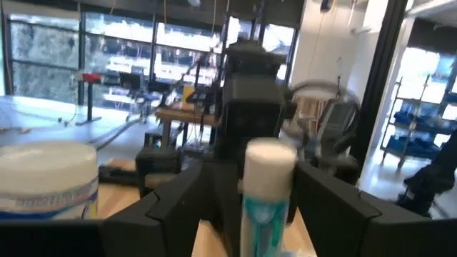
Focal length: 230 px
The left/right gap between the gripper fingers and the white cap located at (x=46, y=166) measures 21.1 cm left.
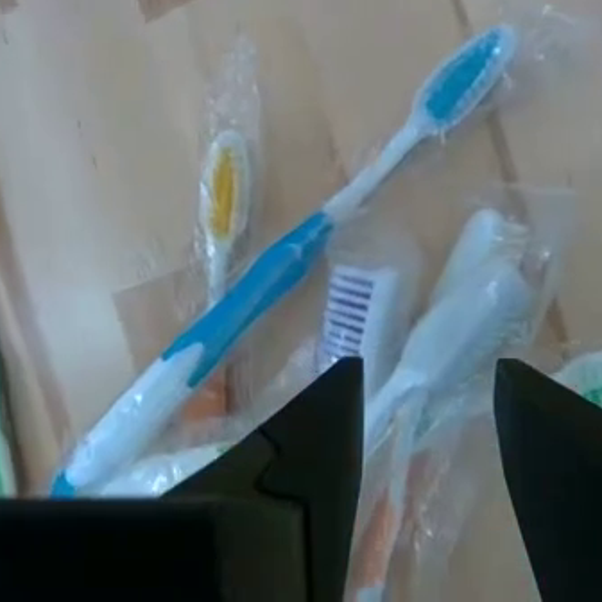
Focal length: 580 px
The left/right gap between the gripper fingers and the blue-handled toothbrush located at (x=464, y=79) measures 1.1 cm right.
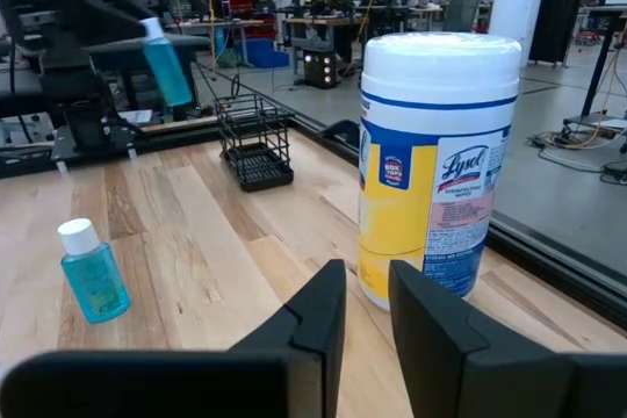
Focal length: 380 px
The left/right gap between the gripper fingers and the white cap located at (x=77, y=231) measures 20.3 cm left.
